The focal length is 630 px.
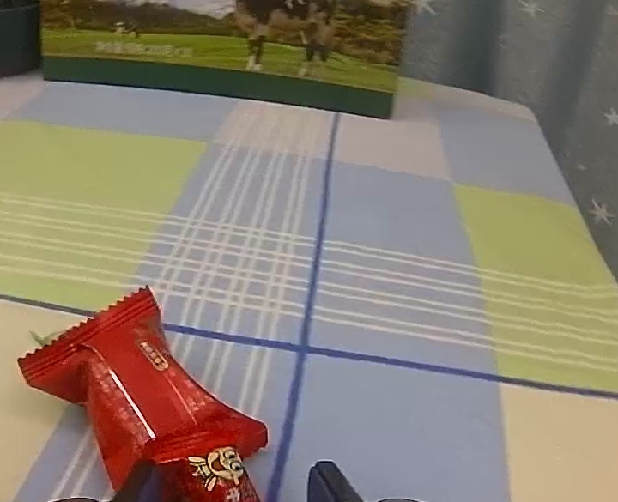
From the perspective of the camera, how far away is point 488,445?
20.7cm

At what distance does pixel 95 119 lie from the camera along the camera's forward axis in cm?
40.4

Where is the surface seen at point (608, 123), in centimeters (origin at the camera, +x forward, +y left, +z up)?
(64.2, -32.8, 14.5)

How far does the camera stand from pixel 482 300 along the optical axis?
0.913 ft

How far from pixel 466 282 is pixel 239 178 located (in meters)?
0.136

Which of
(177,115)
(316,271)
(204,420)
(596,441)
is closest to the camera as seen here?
(204,420)

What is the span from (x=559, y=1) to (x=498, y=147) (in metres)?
0.242

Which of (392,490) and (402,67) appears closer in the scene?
(392,490)

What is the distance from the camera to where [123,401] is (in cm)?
17.0

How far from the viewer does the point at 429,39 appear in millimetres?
630

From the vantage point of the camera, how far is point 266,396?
0.701 feet

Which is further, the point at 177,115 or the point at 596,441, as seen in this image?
the point at 177,115

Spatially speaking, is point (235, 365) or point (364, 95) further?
point (364, 95)

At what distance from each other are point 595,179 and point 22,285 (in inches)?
24.48

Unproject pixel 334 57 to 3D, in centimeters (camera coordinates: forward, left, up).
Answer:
(44.6, -2.0, 13.9)

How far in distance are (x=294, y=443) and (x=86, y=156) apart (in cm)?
23.1

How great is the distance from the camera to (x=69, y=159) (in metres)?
0.349

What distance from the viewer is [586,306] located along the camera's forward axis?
0.285 m

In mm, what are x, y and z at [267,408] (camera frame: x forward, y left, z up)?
(209, 13, -52)

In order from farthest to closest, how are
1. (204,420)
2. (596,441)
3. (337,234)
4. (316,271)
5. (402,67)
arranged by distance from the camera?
1. (402,67)
2. (337,234)
3. (316,271)
4. (596,441)
5. (204,420)

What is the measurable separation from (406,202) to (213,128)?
0.138m

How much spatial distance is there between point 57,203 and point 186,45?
197mm

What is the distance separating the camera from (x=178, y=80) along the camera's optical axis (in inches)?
18.24
